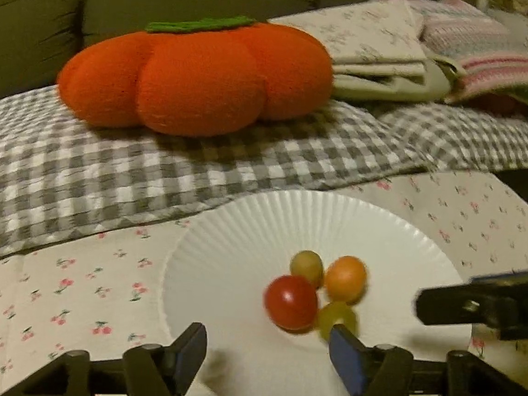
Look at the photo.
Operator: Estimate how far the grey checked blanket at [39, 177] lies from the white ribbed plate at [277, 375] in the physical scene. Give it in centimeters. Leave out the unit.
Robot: 29.2
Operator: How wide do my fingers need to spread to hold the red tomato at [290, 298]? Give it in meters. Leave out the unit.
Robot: 0.035
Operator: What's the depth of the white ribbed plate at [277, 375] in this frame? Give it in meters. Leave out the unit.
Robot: 0.188
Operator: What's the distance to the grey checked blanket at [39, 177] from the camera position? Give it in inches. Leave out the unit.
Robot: 11.2
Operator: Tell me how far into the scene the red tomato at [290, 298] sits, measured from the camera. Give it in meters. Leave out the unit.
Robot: 0.221
